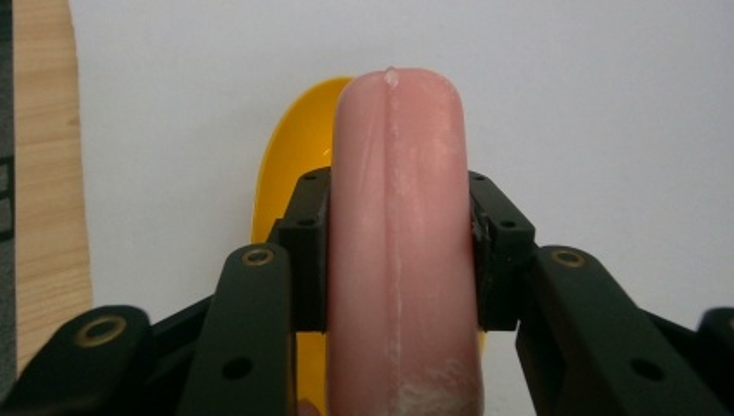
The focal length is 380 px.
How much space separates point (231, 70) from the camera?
0.204 m

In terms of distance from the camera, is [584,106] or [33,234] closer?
[33,234]

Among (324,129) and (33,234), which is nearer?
(324,129)

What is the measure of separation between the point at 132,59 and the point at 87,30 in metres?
0.034

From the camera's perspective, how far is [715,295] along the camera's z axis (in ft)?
0.595

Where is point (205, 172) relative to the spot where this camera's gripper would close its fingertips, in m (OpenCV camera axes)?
(-0.084, -0.013, 0.076)

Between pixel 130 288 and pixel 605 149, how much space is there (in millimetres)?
247

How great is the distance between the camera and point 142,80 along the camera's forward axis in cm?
19.8

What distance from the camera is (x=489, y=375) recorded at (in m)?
0.162

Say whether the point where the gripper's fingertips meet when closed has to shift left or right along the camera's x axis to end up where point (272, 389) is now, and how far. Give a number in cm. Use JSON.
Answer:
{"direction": "left", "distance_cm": 1.6}

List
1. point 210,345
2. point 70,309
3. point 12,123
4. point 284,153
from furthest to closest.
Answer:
point 12,123 > point 70,309 > point 284,153 > point 210,345

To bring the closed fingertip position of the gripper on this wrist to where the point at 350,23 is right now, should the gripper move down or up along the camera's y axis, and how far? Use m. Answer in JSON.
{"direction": "up", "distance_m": 0.104}

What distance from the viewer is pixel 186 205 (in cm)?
17.7

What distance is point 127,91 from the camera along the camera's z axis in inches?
7.68

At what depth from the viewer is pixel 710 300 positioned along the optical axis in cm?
18.0

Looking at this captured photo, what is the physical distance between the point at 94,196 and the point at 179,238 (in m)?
0.047

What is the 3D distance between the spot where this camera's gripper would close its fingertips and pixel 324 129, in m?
0.051

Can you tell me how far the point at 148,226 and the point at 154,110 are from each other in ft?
0.206

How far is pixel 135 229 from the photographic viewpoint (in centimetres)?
17.2

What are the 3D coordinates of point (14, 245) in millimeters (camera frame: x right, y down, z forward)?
(-173, 18, 183)

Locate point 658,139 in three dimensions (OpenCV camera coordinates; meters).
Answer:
(0.165, -0.039, 0.211)

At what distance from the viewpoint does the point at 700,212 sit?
19.7 centimetres

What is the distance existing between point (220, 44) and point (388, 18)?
99 millimetres

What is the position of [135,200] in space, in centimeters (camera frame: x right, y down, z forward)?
(-10.9, -0.4, 17.7)

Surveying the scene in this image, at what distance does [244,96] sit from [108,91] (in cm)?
7.0

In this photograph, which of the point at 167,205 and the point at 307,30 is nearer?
the point at 167,205

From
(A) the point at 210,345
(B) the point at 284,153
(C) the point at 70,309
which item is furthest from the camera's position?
(C) the point at 70,309
